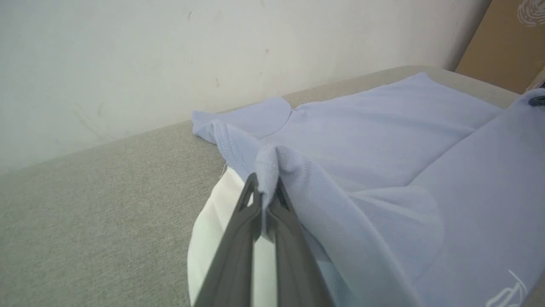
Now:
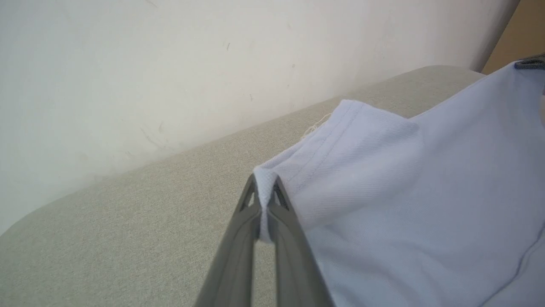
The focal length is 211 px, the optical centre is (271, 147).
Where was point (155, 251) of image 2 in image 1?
[40, 269]
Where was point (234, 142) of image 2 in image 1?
[189, 125]
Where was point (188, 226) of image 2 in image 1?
[100, 230]
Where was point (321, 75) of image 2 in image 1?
[298, 64]
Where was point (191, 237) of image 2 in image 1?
[100, 247]
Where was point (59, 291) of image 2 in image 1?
out of view
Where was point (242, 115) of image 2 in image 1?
[205, 102]
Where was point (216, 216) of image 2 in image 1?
[144, 216]
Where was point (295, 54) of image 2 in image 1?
[269, 35]
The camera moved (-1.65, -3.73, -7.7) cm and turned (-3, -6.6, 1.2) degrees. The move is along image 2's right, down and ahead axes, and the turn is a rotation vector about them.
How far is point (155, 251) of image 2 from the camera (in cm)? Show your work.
Same point in image 1: (40, 269)
Lens distortion: too large to triangulate
Estimated depth ~ 25.1 cm
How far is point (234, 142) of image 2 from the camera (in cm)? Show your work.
Same point in image 1: (189, 125)
Lens distortion: small
Without the rotation = (189, 125) rotated by (3, 6.6, -1.2) degrees = (215, 116)
Disparity in y = 116 - 142 = -26 px
Pixels from centre = 116 - 147 = -31 px
Depth = (focal length * move down - pixels from centre * move ahead) / disparity = (211 * (-3.73) - (-31) * (-7.7)) / (-26) = (-787.03 - 238.7) / (-26) = -1025.73 / (-26) = 39.5 cm
